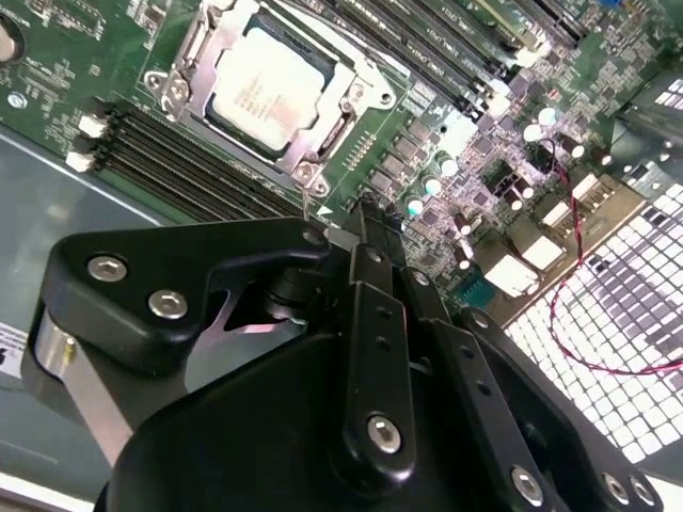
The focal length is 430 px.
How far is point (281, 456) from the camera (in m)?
0.06
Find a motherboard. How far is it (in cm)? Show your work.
Position in the image: (215, 109)
Edges: (56, 154), (609, 154)
Size in pixels = 609 - 56 = 553 px
Physical size ~ 27.7 cm
Distance from the camera = focal length * physical size / size in pixels = 430 * 27.7 / 553 = 21.5 cm
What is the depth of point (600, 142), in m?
0.21
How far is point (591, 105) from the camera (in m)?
0.20
